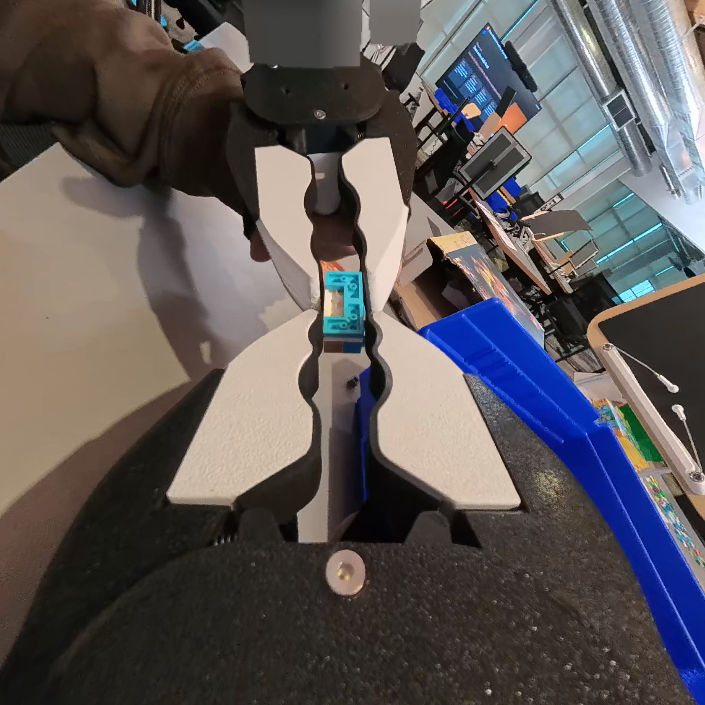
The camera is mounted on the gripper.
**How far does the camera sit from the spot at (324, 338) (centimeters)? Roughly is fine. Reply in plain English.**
The camera is separated from the spot at (324, 338) by 13 centimeters.

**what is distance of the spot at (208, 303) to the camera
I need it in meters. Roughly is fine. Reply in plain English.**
Along the camera's viewing axis, the spot at (208, 303) is 0.26 meters out.

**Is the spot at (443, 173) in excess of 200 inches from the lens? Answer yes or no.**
No

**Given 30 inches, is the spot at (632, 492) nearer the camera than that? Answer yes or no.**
Yes

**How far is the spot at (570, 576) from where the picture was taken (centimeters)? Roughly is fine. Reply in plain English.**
From the viewpoint of this photo, the spot at (570, 576) is 6 centimeters away.

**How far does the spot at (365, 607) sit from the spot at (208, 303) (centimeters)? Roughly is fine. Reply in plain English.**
Taking depth into account, the spot at (208, 303) and the spot at (365, 607) are 25 centimeters apart.

